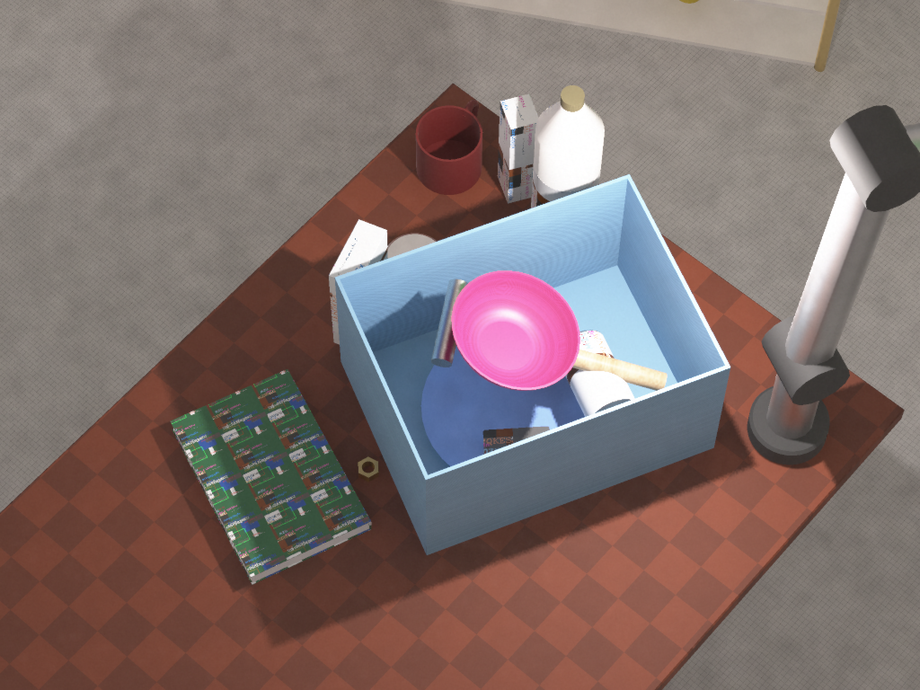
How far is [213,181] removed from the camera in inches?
175.18

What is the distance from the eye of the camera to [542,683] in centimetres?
315.2

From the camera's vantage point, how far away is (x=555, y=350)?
3.189m

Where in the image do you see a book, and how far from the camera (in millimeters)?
(270, 476), 3257 millimeters

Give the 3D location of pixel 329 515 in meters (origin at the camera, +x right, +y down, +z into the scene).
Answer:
(-0.165, 0.215, 3.232)

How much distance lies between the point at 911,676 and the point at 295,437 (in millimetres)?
1243

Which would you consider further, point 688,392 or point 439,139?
point 439,139

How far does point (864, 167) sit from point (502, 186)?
835mm

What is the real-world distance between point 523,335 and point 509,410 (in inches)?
6.19

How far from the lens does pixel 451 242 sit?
3.204 m

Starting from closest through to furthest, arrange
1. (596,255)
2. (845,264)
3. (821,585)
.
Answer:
(845,264), (596,255), (821,585)

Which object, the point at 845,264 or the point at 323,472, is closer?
the point at 845,264

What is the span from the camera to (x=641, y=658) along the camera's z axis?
3168 millimetres

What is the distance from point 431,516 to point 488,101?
5.048 feet

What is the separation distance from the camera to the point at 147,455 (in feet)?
10.821

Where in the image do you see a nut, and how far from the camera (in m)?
(368, 475), 3.271 m

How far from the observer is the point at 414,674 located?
3156 mm

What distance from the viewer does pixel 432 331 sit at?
3.384m

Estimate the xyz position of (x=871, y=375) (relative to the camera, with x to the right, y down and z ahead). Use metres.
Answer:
(0.686, 0.052, 4.274)
